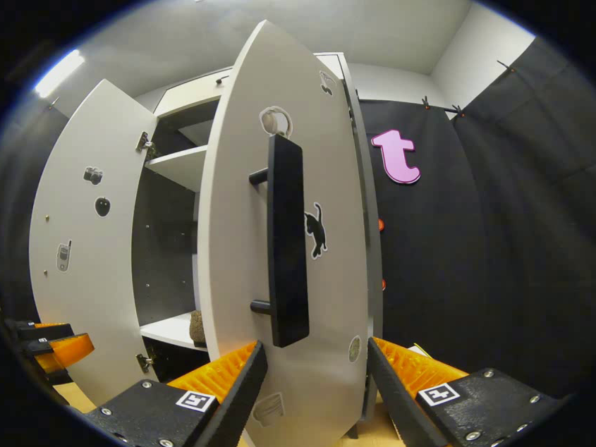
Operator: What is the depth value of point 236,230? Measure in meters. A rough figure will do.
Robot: 0.15 meters.
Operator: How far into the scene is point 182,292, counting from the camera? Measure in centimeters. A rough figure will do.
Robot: 60 centimeters.
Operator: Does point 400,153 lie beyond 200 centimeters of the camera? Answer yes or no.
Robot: No.
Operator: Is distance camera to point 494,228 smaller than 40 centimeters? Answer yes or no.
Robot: No.
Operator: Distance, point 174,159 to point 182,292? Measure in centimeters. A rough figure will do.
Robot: 44 centimeters.
